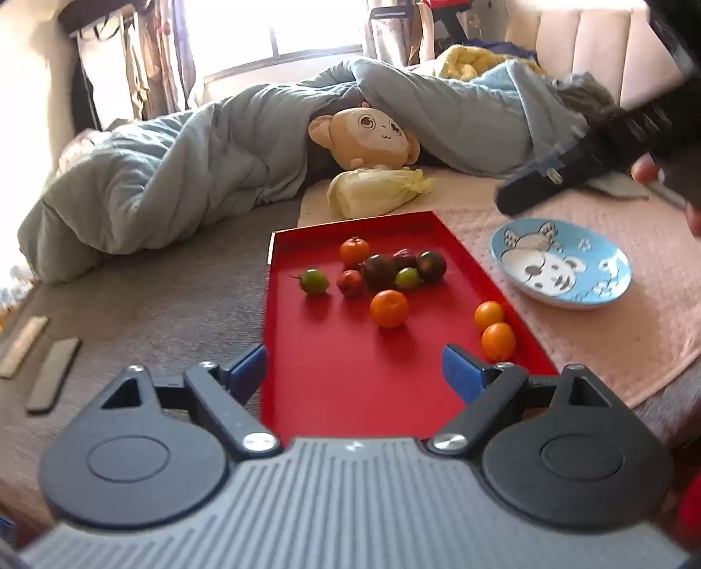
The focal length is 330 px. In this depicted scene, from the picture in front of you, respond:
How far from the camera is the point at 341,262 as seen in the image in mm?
435

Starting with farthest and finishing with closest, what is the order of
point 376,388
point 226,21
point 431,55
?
1. point 226,21
2. point 431,55
3. point 376,388

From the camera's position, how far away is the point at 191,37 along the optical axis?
68.21 inches

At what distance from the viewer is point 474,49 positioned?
1086mm

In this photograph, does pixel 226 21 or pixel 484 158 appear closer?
pixel 484 158

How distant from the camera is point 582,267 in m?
0.368

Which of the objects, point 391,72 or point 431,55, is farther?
point 431,55

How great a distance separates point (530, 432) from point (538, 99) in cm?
82.3

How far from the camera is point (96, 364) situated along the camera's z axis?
1.052 feet

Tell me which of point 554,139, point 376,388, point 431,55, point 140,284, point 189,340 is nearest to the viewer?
point 376,388

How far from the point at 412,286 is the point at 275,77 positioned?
7.579 feet

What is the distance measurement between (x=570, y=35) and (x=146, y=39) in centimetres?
256.5

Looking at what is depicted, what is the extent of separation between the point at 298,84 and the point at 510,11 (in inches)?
59.60

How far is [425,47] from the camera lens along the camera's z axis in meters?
1.449

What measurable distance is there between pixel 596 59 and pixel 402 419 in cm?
149.4

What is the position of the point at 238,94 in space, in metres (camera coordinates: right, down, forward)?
(-0.265, -0.403, 0.635)

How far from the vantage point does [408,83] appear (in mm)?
641

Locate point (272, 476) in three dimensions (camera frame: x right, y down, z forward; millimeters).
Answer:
(-14, 34, 45)

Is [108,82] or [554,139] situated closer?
[554,139]

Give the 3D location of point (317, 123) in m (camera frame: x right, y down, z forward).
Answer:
(-0.074, -0.292, 0.599)

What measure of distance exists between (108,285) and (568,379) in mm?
661

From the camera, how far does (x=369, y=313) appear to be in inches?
13.90

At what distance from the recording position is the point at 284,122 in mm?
607
